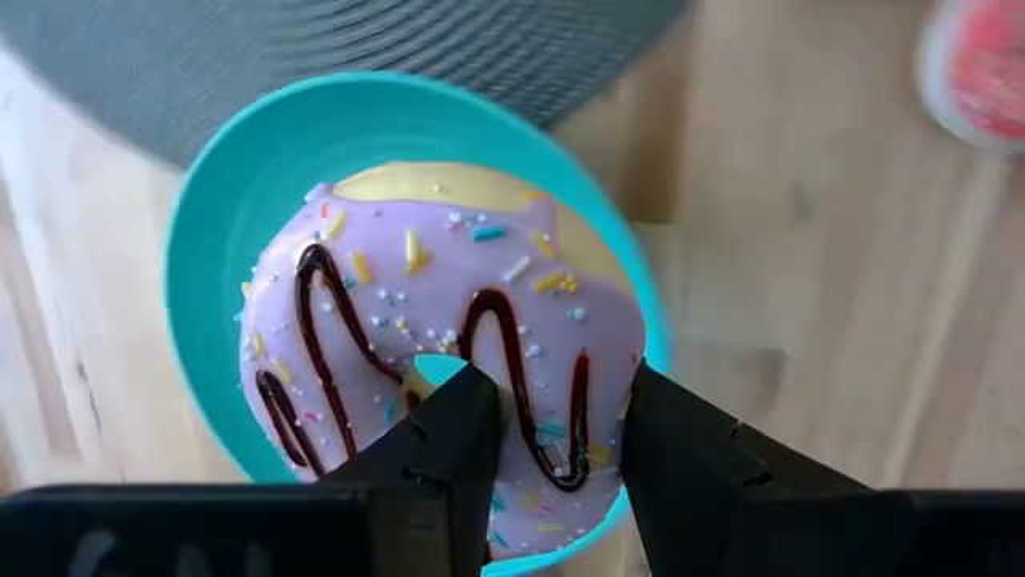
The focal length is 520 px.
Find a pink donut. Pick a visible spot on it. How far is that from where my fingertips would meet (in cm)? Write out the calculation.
Where the fingertips would meet: at (564, 384), depth ≈ 11.0 cm
Pink donut: at (396, 278), depth ≈ 8.0 cm
Forward = object depth - fingertip depth = 8.0 - 11.0 = -3.0 cm
Right of the fingertips ≈ -2.9 cm
Down from the fingertips ≈ -2.1 cm
Straight-line distance = √(forward² + right² + down²) = √((-3.0)² + (-2.9)² + (-2.1)²) = 4.7 cm
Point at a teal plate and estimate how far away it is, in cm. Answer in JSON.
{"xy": [349, 121], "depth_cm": 17.5}
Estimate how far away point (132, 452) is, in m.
0.287
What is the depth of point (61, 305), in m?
0.268
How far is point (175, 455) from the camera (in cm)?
28.0
